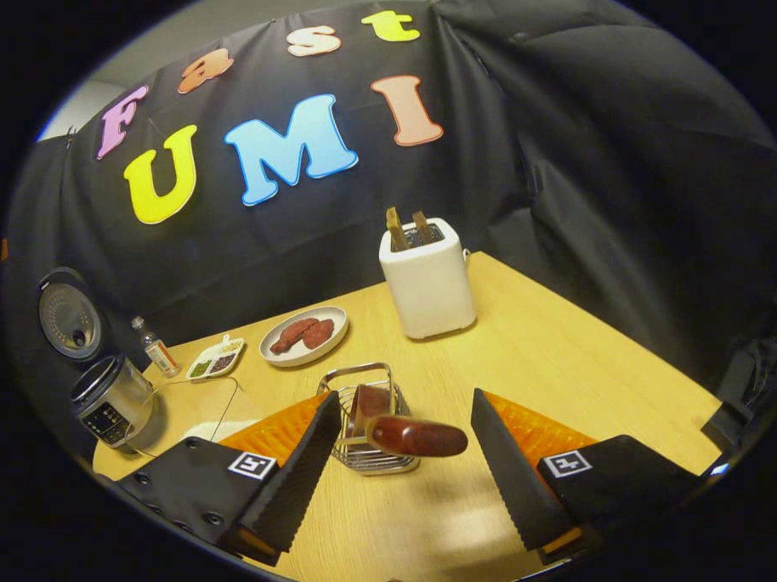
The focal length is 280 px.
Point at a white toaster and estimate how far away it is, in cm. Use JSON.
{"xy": [428, 280], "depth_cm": 37.2}
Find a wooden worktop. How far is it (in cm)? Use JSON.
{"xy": [557, 353], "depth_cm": 29.6}
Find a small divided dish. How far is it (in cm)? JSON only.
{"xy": [217, 358], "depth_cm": 51.0}
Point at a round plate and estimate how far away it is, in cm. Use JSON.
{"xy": [304, 336], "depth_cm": 51.8}
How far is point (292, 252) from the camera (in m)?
0.731
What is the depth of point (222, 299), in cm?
72.7
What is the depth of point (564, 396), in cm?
23.0
